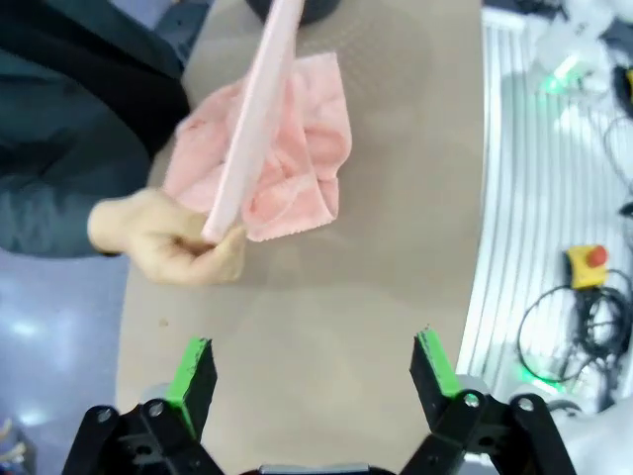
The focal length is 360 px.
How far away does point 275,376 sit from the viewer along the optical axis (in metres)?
0.550

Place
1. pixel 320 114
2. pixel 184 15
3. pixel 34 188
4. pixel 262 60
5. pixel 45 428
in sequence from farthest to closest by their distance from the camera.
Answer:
pixel 45 428
pixel 184 15
pixel 320 114
pixel 34 188
pixel 262 60

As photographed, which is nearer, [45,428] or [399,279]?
[399,279]

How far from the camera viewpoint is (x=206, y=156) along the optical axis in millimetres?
613

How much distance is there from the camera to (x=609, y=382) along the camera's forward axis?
1.751ft

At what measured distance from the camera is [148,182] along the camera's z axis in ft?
2.117

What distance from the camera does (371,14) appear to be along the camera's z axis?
23.93 inches

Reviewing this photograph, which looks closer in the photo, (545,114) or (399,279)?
(399,279)

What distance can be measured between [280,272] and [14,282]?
2418 millimetres

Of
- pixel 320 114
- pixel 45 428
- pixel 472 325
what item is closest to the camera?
pixel 320 114

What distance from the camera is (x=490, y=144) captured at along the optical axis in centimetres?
68.0

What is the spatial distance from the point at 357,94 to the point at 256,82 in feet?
1.202

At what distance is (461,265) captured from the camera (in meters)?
0.518

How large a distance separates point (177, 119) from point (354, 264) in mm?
442

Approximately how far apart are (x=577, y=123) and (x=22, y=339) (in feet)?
9.741

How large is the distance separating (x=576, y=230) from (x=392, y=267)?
44.8 cm

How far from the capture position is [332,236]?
563mm

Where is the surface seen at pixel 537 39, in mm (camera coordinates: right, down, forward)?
(556, -511, 670)

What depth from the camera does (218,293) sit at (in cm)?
58.5

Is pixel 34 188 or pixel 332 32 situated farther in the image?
pixel 332 32

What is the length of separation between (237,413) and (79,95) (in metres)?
0.571

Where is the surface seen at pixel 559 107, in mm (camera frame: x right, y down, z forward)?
(564, -315, 652)

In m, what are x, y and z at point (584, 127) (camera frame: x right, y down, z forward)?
(0.623, -0.269, 0.634)
